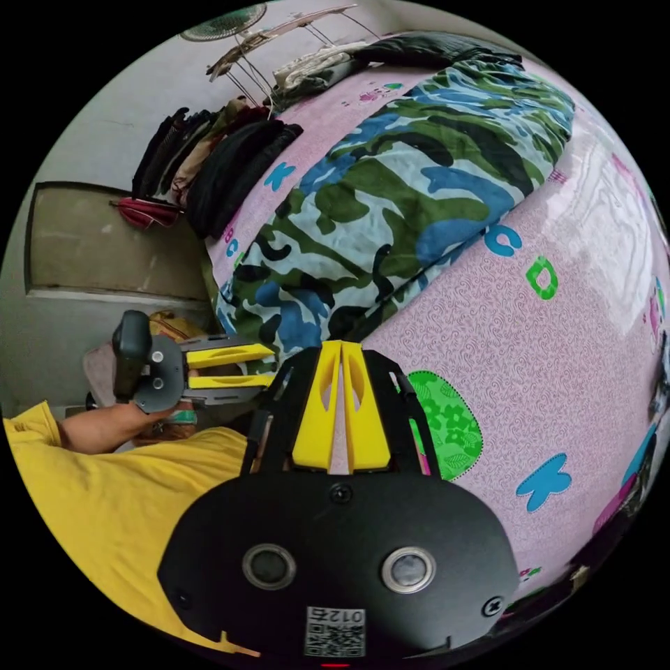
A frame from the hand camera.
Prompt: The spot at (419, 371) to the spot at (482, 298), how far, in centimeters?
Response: roughly 11.1 cm

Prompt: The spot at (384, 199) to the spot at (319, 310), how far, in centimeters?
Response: roughly 18.0 cm

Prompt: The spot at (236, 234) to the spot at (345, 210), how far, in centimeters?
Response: roughly 34.6 cm

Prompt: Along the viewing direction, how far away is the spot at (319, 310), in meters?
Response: Maybe 0.285 m.

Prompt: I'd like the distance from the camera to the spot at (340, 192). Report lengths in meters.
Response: The camera is 0.235 m from the spot at (340, 192).

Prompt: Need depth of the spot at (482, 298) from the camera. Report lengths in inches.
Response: Estimated at 7.0 in.

